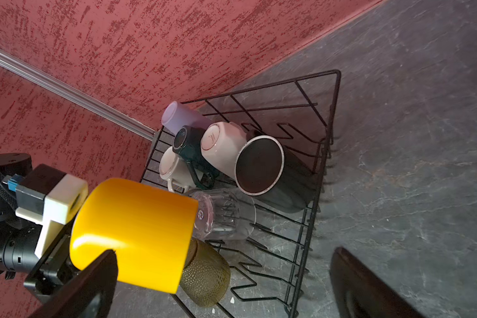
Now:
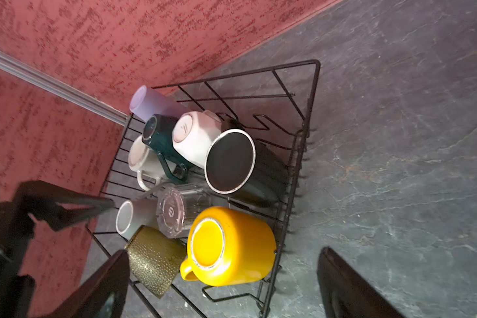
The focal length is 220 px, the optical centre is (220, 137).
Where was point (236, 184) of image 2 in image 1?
[266, 185]
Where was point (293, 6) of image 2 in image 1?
[313, 23]
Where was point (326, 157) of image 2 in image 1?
[351, 163]
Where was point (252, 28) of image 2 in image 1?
[273, 46]
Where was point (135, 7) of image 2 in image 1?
[167, 32]
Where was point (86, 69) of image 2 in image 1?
[122, 89]
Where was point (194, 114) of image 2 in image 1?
[221, 124]
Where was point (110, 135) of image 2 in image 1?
[139, 149]
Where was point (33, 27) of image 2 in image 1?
[80, 54]
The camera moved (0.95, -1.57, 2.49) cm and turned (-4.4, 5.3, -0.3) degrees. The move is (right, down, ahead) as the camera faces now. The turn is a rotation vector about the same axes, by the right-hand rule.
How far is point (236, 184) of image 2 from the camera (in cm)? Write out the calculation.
In image 1: (266, 185)
Lens distortion: small
Without the rotation = (266, 185) rotated by (4.4, -5.3, 0.3) degrees = (244, 167)
Parallax in y = 167 - 184 = -17 px
Pixels from centre = 167 - 137 = 30 px
Depth = (focal length * move down - pixels from centre * move ahead) / parallax = (220 * (-1.57) - 30 * 2.49) / (-17) = (-345.4 - 74.7) / (-17) = -420.1 / (-17) = 24.7 cm
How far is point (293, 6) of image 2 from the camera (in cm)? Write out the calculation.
In image 1: (313, 23)
Lens distortion: small, but non-square pixels can throw off triangulation
Estimated depth ~ 44.9 cm
